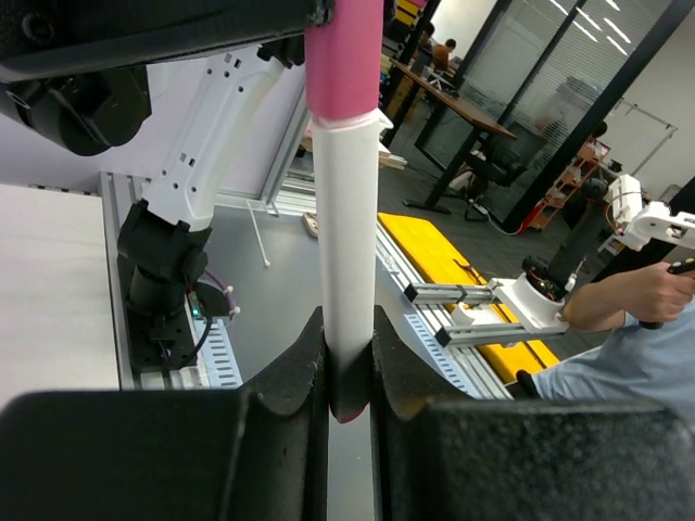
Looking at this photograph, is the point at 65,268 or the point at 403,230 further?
the point at 403,230

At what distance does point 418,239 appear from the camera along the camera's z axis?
86.25 inches

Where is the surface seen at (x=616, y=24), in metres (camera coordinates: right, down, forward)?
(2.443, -2.218, 3.917)

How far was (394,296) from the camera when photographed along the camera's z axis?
82.2 centimetres

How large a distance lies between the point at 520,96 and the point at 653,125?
1372 millimetres

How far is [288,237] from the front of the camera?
2.673ft

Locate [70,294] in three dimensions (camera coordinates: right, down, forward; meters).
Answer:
(-0.339, 0.039, 0.503)

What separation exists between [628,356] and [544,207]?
12.993 ft

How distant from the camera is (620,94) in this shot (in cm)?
393.9

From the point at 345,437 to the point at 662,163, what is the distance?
16.749 ft

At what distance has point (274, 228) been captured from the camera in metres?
0.816

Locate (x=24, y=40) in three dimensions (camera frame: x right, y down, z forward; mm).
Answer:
(-72, -48, 92)

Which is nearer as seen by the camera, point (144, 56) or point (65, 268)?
point (144, 56)

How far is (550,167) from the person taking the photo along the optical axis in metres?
4.297

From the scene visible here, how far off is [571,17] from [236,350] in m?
4.918

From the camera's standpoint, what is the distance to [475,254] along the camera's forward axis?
11.729 feet

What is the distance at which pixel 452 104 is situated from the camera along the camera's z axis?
3.441m

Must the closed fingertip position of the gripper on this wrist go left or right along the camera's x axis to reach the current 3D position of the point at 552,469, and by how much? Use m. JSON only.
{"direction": "right", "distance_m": 0.016}

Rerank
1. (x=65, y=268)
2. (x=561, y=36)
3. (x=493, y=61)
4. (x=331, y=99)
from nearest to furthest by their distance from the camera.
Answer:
(x=331, y=99), (x=65, y=268), (x=561, y=36), (x=493, y=61)

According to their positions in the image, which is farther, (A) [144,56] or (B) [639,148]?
(B) [639,148]

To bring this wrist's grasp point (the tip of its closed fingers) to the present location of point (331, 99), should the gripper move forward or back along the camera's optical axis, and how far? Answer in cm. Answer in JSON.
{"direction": "back", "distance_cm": 7.7}

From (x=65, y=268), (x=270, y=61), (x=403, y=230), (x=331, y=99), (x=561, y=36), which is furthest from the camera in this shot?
(x=561, y=36)

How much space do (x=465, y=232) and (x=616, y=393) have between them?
295.5cm

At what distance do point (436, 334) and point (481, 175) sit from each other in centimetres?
382.0

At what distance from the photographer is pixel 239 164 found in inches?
31.97

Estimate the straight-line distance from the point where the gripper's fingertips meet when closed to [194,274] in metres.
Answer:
0.367

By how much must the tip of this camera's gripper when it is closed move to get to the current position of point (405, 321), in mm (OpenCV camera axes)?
(95, 89, 624)
